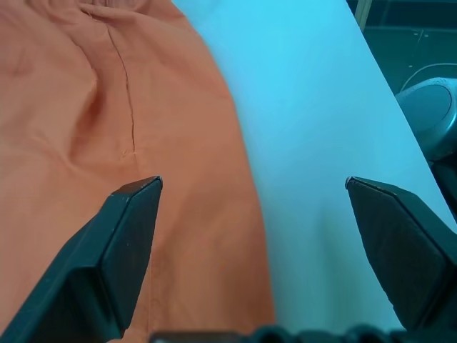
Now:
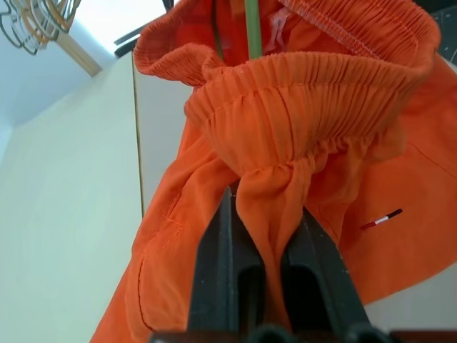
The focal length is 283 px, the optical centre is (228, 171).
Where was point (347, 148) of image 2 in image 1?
moved
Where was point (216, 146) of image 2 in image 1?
moved
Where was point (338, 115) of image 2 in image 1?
moved
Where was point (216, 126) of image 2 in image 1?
moved
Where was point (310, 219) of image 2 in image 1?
on the gripper
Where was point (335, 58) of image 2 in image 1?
moved
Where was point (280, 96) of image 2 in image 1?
moved
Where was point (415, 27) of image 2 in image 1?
out of view
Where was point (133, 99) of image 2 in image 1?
out of view
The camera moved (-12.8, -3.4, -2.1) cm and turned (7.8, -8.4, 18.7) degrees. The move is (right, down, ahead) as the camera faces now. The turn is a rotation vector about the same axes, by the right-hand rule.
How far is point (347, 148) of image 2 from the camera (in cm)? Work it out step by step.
Same point in image 1: it moved, so can't triangulate
Estimated depth ≈ 9.0 cm
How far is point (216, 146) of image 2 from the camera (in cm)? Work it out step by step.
Same point in image 1: it moved, so can't triangulate
Estimated depth ≈ 7.6 cm
